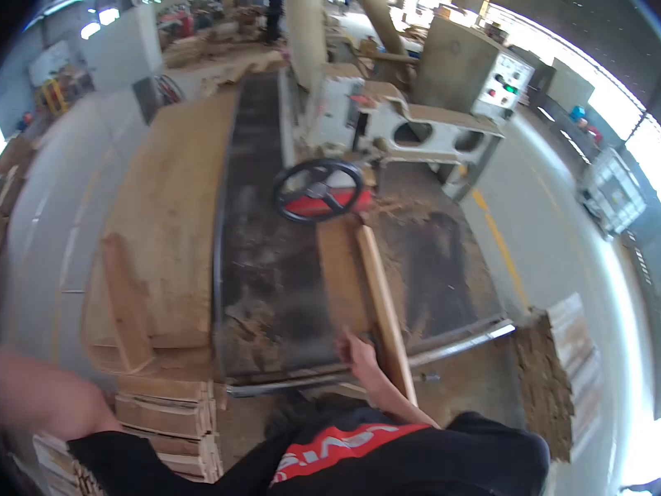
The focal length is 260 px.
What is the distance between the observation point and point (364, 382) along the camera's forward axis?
19.73 inches

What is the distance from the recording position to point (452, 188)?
97.1 cm

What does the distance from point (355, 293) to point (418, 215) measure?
37.0 cm

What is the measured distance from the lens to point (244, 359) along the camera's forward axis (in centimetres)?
57.3

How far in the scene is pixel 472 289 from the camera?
28.21 inches

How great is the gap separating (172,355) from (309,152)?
0.677 m

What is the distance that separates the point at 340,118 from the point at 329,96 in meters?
0.074

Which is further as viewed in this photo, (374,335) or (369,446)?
(374,335)

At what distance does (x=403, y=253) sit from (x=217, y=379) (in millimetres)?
658

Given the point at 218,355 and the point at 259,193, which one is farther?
the point at 259,193

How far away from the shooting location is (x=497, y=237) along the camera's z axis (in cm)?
206.7

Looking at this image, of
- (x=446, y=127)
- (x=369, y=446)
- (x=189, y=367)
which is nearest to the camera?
(x=369, y=446)

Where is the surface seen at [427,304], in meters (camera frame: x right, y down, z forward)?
(0.277, 0.160, 0.679)

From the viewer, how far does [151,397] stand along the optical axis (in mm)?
756

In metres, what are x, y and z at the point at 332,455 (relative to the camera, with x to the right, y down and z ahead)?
(0.000, 0.239, 0.221)

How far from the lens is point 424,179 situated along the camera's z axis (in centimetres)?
92.9

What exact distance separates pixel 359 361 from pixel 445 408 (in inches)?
48.40

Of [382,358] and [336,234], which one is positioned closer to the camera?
[382,358]

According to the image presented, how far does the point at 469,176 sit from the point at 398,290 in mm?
665

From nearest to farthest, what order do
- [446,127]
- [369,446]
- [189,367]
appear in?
[369,446], [189,367], [446,127]

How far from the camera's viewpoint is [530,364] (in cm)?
100.6

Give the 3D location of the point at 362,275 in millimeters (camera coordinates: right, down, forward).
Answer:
(86, 75, 690)

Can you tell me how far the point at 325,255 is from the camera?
2.364 feet
